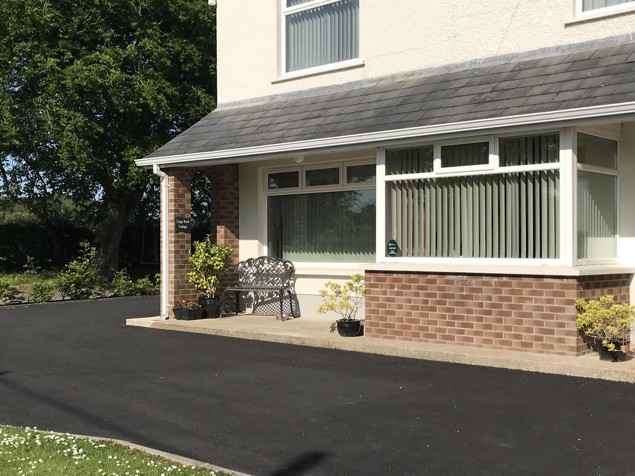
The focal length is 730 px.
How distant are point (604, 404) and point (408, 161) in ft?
14.9

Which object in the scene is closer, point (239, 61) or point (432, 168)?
point (432, 168)

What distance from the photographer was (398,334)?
10156 millimetres

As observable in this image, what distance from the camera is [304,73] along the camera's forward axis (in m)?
13.1

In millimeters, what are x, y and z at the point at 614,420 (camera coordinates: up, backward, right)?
(-1518, -6244, 2462)

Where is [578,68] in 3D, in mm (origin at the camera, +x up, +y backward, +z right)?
(2130, -9493, 3263)

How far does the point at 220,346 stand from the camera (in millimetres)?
10463

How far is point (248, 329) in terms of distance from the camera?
11.4 meters

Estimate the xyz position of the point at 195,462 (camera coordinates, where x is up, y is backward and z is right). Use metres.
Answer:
(-1.55, -4.96, -0.84)

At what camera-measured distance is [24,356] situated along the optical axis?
9.83 m

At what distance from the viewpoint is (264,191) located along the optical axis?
1368cm

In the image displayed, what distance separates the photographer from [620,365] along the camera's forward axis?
809cm

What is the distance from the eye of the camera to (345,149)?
10610mm

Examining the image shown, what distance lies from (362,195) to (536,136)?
385 cm

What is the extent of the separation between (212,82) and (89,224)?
26.8 feet

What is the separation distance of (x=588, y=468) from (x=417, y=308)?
505 cm

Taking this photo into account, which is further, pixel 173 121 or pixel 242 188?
pixel 173 121

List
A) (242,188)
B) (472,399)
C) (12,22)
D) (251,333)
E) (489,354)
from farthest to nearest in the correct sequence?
(12,22), (242,188), (251,333), (489,354), (472,399)

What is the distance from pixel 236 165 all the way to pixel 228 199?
0.70 metres

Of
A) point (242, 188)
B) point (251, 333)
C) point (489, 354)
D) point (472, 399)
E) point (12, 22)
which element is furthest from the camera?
point (12, 22)

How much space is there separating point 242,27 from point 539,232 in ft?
24.8

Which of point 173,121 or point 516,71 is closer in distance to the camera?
point 516,71

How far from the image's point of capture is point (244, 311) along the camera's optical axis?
45.2 feet
